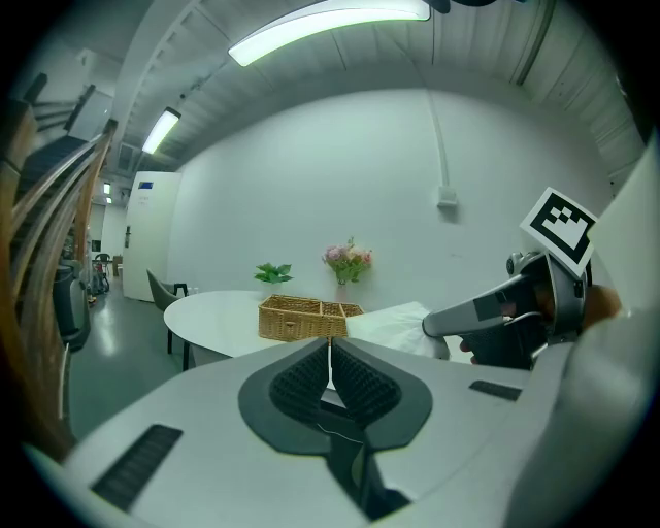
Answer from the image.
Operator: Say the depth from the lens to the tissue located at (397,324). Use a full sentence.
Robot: The depth of the tissue located at (397,324) is 16.2 cm.
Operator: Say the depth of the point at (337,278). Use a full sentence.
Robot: The depth of the point at (337,278) is 71.8 cm.
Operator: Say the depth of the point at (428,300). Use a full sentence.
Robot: The depth of the point at (428,300) is 66.1 cm.
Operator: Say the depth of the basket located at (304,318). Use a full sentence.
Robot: The depth of the basket located at (304,318) is 40.7 cm.
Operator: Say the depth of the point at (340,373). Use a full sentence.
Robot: The depth of the point at (340,373) is 8.9 cm.
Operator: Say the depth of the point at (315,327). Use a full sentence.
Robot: The depth of the point at (315,327) is 41.0 cm.
